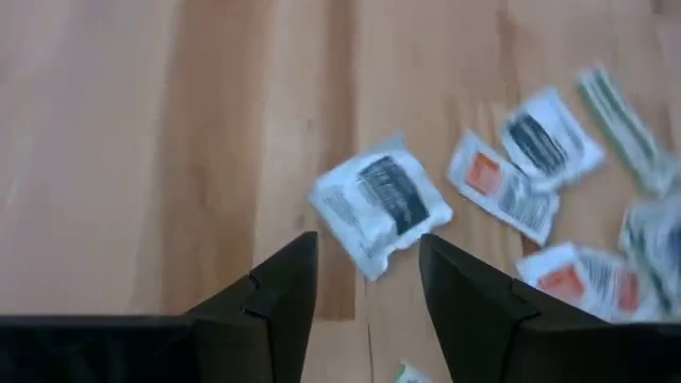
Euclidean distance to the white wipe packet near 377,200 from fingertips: 2.0 in.
